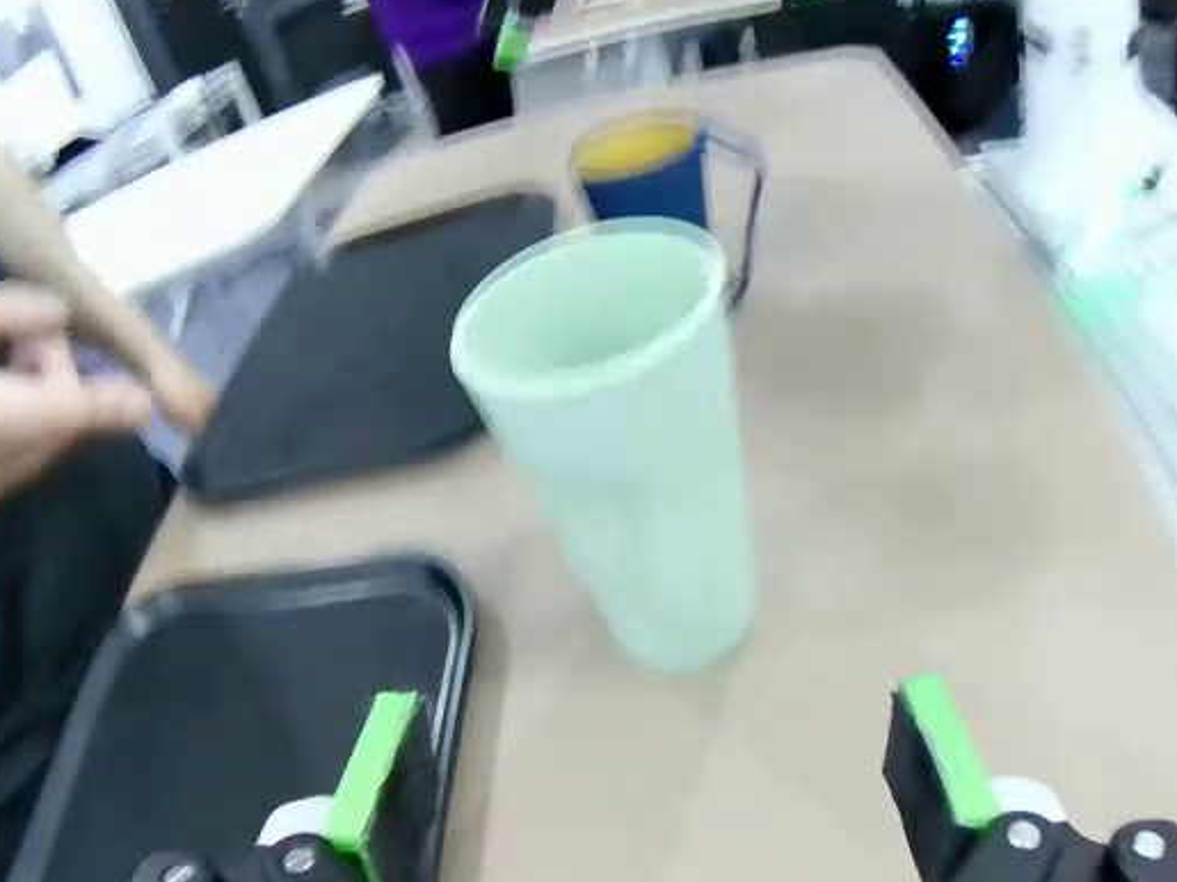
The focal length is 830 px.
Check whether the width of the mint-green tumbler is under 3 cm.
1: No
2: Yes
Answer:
1
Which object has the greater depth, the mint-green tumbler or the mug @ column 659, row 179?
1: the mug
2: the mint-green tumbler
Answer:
1
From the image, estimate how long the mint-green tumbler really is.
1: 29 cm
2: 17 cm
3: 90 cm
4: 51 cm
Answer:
2
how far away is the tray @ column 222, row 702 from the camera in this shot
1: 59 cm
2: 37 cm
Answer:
2
